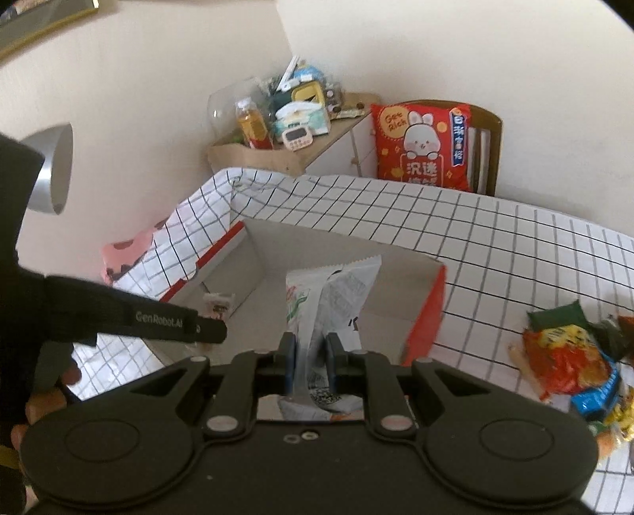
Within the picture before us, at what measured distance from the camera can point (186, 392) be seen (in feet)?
0.220

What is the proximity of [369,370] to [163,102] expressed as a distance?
85.1cm

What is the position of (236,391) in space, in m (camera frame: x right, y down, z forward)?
(-0.019, 0.031, 0.070)

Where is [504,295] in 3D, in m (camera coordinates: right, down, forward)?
(0.249, 0.033, 0.320)

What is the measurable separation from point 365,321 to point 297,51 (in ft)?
3.776

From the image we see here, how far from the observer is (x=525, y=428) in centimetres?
4.5

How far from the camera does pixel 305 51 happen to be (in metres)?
0.961

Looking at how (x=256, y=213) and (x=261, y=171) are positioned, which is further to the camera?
(x=261, y=171)

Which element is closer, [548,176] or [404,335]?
[404,335]

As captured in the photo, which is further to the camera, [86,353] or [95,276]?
[95,276]

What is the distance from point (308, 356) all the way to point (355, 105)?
1067 millimetres

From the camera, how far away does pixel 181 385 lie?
70mm

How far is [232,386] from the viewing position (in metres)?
0.072

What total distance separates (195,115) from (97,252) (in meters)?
0.477

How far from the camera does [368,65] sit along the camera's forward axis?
902 mm

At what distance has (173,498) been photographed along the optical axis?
0.111 ft

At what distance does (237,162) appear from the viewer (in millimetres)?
747
